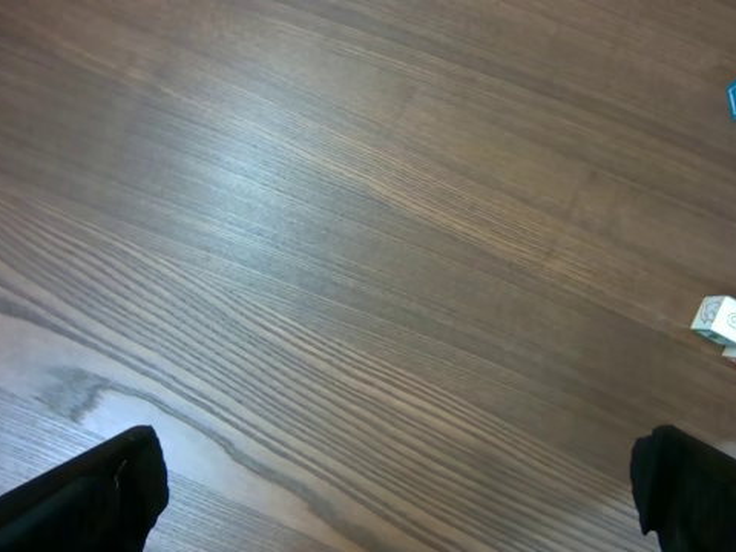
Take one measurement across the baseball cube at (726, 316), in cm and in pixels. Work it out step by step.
Actual span ~ 3.5 cm
Edges: (715, 340), (735, 299)
Span in the image = sqrt((735 - 715)**2 + (340 - 299)**2) = 46 px
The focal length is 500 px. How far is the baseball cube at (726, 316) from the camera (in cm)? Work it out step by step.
Distance = focal length * actual span / span in the image = 500 * 3.5 / 46 = 38.0 cm
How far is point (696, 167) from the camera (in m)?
0.425
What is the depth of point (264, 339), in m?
0.408
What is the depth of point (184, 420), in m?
0.401
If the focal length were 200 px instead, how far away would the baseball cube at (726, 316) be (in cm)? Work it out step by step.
Distance = focal length * actual span / span in the image = 200 * 3.5 / 46 = 15.2 cm
